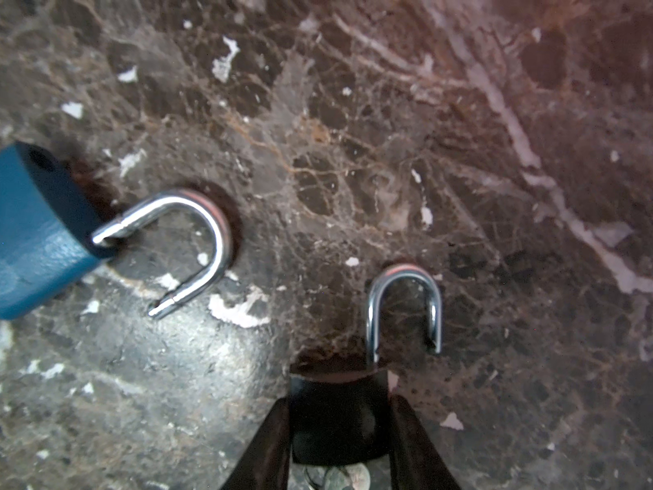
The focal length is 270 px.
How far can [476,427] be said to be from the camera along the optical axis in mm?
96

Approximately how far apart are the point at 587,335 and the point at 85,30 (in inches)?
7.57

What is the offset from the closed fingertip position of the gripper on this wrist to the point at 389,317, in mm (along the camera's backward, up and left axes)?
(-2, 30, -19)

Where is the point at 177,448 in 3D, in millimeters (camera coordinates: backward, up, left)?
(-98, -68, 53)

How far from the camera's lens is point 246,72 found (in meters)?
0.09

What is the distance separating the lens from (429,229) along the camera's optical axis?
92 mm

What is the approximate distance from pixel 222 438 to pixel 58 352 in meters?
0.06

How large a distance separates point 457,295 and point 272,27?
10.3cm

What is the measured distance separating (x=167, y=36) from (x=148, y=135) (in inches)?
1.16

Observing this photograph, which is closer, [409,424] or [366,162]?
[409,424]

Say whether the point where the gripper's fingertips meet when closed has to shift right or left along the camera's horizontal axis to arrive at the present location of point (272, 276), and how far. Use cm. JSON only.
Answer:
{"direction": "left", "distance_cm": 2.1}

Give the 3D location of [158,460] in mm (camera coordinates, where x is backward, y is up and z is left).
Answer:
(-98, -72, 60)

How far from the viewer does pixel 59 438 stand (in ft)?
0.32

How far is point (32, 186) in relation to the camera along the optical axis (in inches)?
3.15

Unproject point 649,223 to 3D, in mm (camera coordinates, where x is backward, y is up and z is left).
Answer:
(-91, 7, -113)

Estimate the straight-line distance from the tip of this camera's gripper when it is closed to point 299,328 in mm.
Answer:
29

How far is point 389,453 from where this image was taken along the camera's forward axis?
86 millimetres

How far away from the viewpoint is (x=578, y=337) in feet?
0.31

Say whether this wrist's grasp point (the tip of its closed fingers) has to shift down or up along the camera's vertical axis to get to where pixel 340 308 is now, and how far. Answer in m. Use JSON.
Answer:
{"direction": "up", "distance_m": 0.033}

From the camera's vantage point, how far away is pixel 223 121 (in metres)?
0.09

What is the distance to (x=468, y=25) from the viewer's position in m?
0.09

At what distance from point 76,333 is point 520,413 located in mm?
158

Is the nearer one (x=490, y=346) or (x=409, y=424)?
(x=409, y=424)

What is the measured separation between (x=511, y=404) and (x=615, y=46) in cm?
11.9
